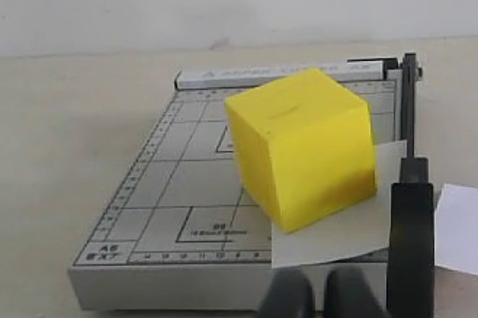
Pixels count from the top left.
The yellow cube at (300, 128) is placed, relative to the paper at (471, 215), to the left in this shot.
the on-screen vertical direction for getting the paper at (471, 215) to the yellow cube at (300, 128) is up
